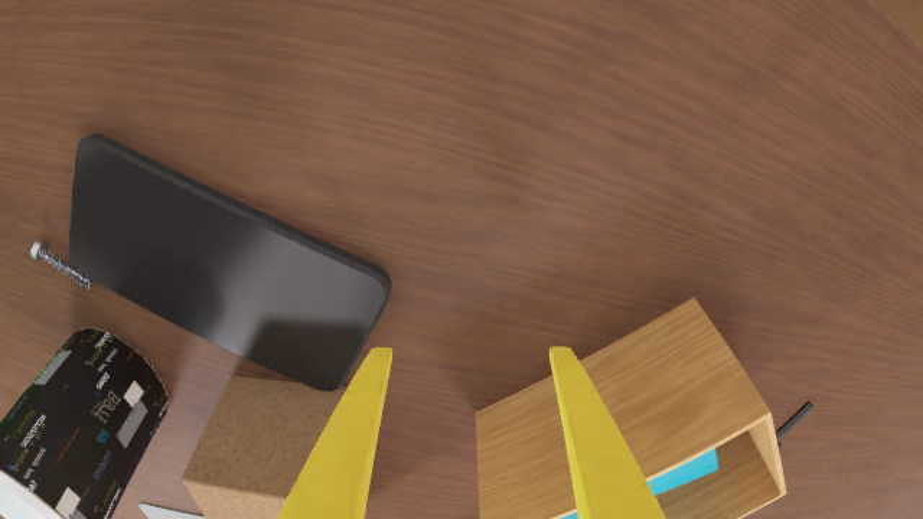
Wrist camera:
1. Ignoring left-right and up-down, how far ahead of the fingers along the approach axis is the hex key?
Around 1.8 inches
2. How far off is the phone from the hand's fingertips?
Around 4.3 inches
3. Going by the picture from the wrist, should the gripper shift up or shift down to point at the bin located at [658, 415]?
Down
